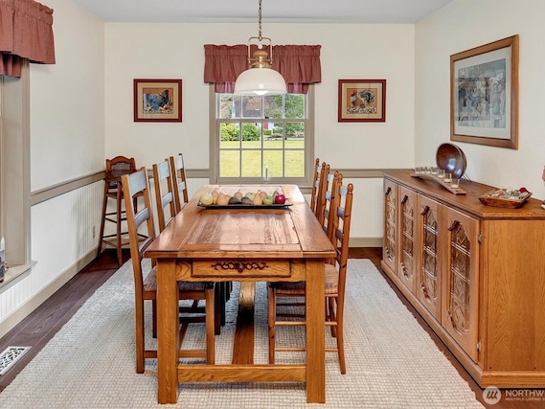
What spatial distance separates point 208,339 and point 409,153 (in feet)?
13.0

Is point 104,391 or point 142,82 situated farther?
point 142,82

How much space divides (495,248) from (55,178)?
3.33 meters

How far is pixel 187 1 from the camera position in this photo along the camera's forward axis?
488 centimetres

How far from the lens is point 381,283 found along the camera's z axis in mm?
4729

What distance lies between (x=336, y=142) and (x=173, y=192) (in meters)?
2.30

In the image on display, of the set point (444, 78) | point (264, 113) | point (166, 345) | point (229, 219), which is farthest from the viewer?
point (264, 113)

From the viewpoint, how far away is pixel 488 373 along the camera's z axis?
9.20 ft

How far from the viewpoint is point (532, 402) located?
2.67m

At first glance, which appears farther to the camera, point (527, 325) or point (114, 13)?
point (114, 13)

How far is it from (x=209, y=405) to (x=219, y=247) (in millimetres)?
743

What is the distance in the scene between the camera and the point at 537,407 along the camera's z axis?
8.59 feet

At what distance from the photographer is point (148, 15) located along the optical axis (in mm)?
5471

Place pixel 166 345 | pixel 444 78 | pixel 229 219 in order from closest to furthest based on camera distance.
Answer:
1. pixel 166 345
2. pixel 229 219
3. pixel 444 78

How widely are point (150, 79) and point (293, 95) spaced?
60.4 inches

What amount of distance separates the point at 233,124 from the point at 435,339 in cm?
342

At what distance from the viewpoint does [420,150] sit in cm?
589

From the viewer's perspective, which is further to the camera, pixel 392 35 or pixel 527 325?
pixel 392 35

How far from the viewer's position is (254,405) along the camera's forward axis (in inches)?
102

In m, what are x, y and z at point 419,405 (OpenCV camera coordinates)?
(0.68, 0.93, 2.62)

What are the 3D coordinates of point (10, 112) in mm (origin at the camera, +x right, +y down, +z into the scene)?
(-1749, -613, 3713)

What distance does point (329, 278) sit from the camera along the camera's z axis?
3.01 m

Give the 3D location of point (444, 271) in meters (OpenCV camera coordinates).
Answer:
(1.04, 0.40, 3.39)
